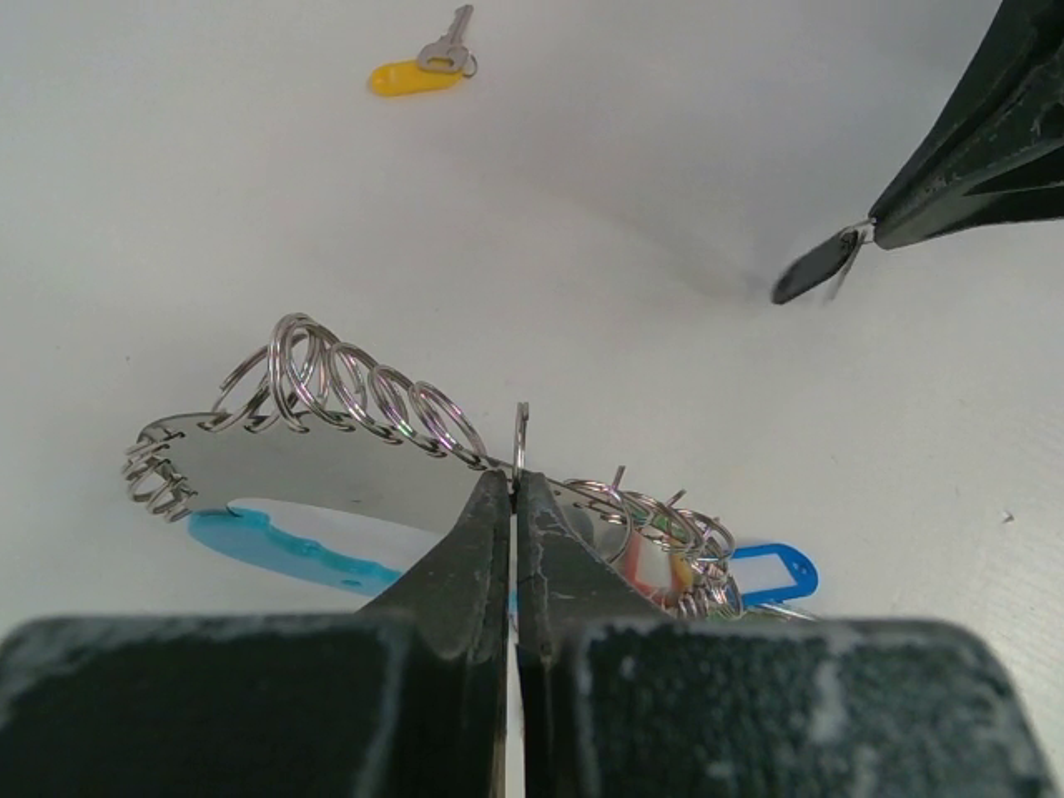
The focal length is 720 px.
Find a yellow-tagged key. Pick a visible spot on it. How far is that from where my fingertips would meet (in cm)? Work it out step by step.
Where the fingertips would meet: pixel (514, 488), depth: about 14.9 cm
Yellow-tagged key: pixel (398, 78), depth: about 36.3 cm
Ahead = object depth - fingertip depth = 36.3 - 14.9 = 21.4 cm
Right of the fingertips: about -6.2 cm
Down from the fingertips: about -18.3 cm
Straight-line distance = sqrt(ahead^2 + right^2 + down^2) = sqrt(21.4^2 + (-6.2)^2 + (-18.3)^2) = 28.8 cm
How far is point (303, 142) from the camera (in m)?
0.35
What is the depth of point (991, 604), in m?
0.25
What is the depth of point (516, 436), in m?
0.28
